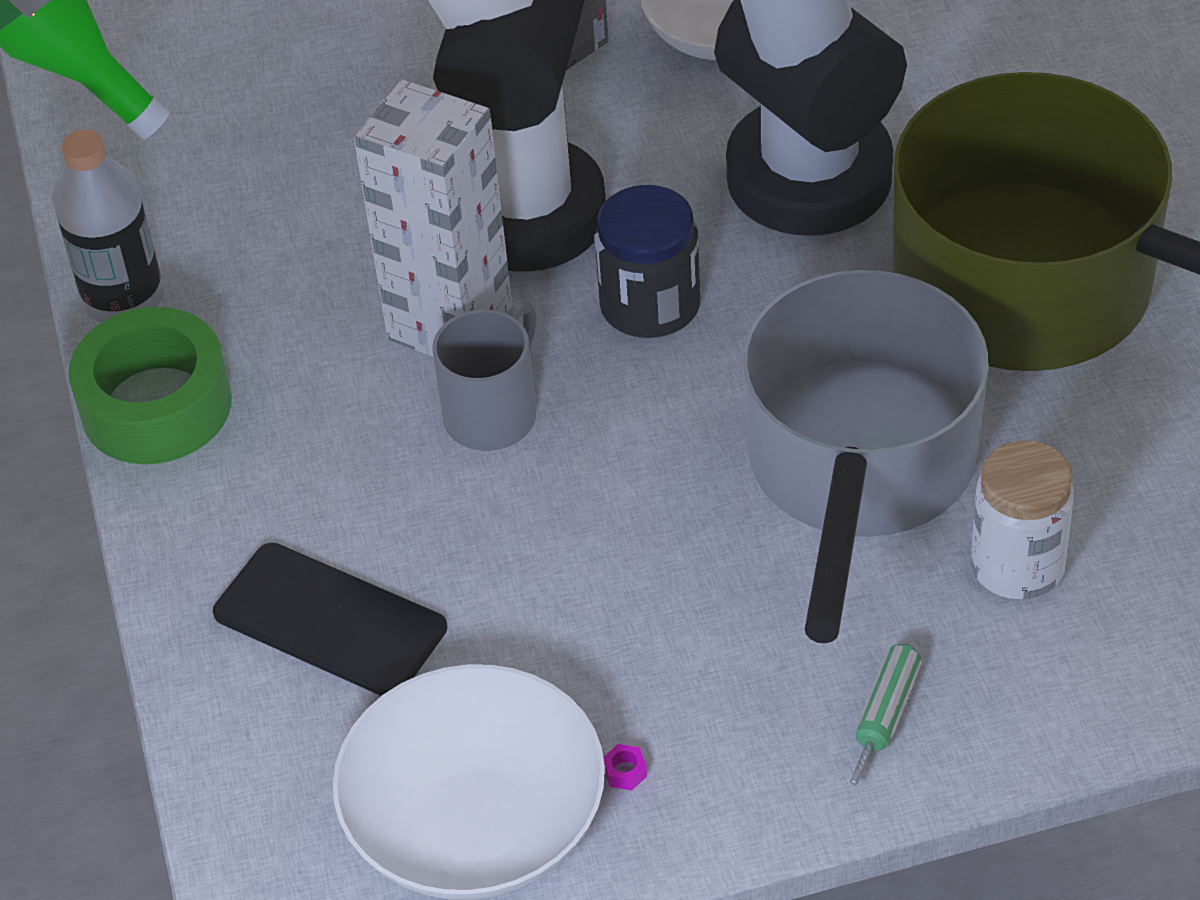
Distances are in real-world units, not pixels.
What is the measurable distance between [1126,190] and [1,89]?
1564 millimetres

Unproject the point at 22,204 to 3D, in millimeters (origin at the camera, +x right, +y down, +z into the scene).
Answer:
(-641, -273, 3063)

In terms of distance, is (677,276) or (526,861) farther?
(677,276)

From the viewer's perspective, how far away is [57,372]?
9.509 ft

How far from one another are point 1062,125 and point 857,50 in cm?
19.0

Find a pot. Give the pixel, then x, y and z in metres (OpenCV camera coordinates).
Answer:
(1039,205), at (0.339, -0.189, 2.128)

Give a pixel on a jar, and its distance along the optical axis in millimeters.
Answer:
(647, 261), 2000 millimeters

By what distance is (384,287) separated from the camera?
6.663 feet

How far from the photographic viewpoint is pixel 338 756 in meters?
1.779

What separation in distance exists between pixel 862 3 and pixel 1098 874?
0.795m

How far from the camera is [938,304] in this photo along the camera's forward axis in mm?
1959

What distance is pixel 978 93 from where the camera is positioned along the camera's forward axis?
206.9 centimetres

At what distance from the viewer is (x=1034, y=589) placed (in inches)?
73.95

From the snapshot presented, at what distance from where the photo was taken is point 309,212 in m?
2.171

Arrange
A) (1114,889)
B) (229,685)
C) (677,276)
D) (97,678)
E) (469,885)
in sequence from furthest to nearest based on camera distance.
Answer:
(97,678), (1114,889), (677,276), (229,685), (469,885)

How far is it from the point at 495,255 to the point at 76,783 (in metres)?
0.816

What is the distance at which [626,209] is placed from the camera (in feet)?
6.627

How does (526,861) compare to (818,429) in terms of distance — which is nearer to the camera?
(526,861)

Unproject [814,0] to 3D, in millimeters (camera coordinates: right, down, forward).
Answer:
(153, -320, 1964)
